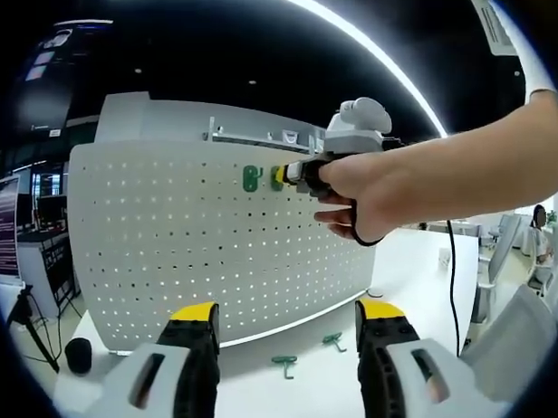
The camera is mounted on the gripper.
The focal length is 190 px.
### How far is the surface at (337, 254) from me, looking through this camera (millimetres)? Leave out the unit.
430

### How far does the camera sit from the surface at (235, 319) (millimetres)? Leave out the unit.
306

### Compared with the surface at (287, 171), is the surface at (418, 277) closer to the camera?
Nope

### Of the surface at (277, 234) and the surface at (321, 174), which is a longer way from the camera?
surface at (277, 234)

### what is distance of the surface at (295, 133) to the camera
(Unit: millimetres) Leave out the unit.
2860

### How far are the surface at (321, 174) and the surface at (418, 277) from each other (millimetres)? Leave out the unit.
666

